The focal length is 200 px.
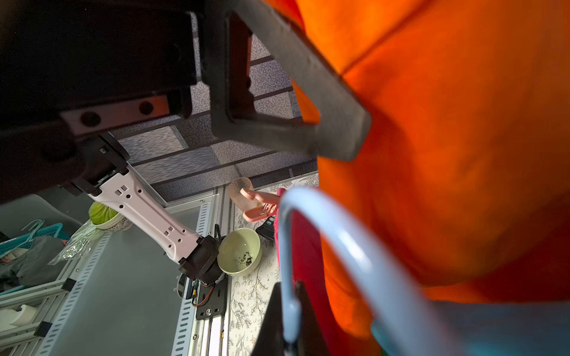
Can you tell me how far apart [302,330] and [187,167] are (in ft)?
2.354

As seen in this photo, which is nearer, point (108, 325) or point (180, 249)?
point (180, 249)

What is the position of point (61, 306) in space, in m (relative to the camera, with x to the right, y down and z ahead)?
(-0.649, 0.338, 0.571)

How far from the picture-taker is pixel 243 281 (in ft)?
1.668

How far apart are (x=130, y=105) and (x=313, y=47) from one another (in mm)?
69

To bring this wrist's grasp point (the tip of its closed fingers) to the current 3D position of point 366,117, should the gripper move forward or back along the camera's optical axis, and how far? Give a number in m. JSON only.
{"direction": "back", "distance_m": 0.041}

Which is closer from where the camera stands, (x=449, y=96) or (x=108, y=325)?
(x=449, y=96)

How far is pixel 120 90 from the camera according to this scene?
0.223 ft

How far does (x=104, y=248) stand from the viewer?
684 millimetres

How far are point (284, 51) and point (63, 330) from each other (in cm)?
84.8

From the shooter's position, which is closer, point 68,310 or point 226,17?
point 226,17

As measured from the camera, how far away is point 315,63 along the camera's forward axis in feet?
0.194

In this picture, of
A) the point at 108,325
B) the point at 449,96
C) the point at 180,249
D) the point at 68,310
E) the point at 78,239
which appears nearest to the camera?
the point at 449,96

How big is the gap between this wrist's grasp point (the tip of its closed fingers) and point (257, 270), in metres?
0.466

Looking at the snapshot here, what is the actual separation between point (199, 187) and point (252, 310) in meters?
0.461

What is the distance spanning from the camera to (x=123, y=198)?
340 millimetres

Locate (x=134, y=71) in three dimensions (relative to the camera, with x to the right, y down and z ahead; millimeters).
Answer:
(-53, -35, 69)

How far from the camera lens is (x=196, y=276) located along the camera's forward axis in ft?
1.479

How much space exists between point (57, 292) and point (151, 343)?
1.291 feet

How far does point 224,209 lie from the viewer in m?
0.692

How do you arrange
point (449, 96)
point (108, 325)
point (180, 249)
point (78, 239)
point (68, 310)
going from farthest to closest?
point (78, 239), point (68, 310), point (108, 325), point (180, 249), point (449, 96)

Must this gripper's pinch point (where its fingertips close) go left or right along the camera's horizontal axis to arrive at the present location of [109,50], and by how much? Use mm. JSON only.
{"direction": "left", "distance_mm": 56}

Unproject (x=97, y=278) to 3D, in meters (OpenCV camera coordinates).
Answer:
(-0.581, 0.281, 0.609)

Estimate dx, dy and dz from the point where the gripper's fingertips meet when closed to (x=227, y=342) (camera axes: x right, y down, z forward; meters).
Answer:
(-0.130, 0.279, 0.335)

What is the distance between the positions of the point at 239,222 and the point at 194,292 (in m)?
0.209

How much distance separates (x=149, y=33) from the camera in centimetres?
6.9

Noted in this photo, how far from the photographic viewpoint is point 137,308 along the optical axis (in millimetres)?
520
